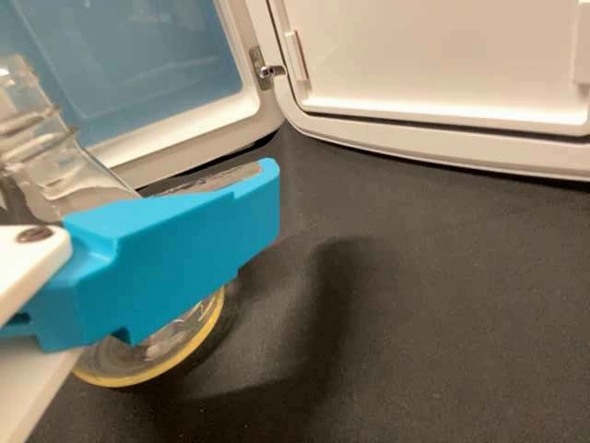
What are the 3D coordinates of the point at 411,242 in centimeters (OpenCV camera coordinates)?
(5.9, 1.0, 19.8)

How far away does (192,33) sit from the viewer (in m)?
0.395

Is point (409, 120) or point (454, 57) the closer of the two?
point (454, 57)

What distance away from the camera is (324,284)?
0.191 m

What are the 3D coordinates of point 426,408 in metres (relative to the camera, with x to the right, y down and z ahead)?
(0.044, 0.061, 0.133)

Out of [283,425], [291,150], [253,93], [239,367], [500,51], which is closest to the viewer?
[283,425]

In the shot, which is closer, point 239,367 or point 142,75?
point 239,367

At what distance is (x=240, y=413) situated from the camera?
0.151m

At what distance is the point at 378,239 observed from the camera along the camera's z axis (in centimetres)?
20.7

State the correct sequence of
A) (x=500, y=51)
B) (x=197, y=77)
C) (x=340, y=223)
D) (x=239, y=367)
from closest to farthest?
(x=239, y=367)
(x=500, y=51)
(x=340, y=223)
(x=197, y=77)

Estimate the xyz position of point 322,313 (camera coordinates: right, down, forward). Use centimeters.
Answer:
(1.4, 4.0, 17.7)

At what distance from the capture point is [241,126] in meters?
0.357

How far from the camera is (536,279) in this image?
16.1cm

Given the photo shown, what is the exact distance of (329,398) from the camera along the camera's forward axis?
0.145m

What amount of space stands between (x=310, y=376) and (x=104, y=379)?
0.267 ft

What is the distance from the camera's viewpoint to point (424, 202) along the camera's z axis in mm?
220

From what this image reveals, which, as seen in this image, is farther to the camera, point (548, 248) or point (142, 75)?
point (142, 75)

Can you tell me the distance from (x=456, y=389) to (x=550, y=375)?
0.096 ft

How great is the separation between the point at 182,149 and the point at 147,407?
238mm

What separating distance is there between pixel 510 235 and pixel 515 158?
47 millimetres

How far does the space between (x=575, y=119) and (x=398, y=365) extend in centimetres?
13.4

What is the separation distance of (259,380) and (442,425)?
68 mm

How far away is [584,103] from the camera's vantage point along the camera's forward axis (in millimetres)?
175
